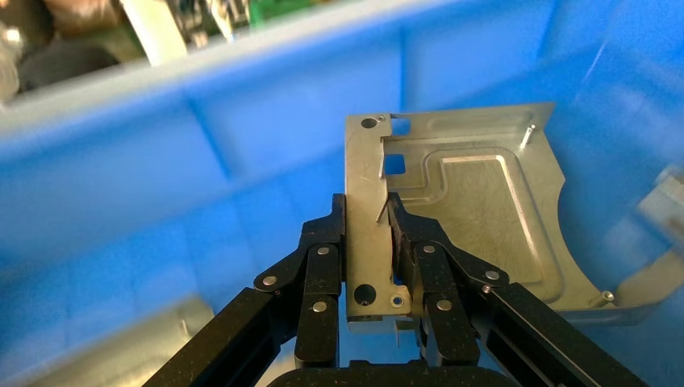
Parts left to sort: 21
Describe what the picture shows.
A black two-fingered gripper reaches into a blue plastic bin containing silver metal parts, with other blurry items beyond the bin's edge.
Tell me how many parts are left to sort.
There are 21 parts left to sort.
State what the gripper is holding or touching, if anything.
A silver sheet-metal bracket
Which is nearer to us in this shot, the spot at (324, 147) or the silver metal bracket at (477, 201)?
the silver metal bracket at (477, 201)
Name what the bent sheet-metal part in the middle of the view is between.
The sheet-metal part is between the two black gripper fingers.
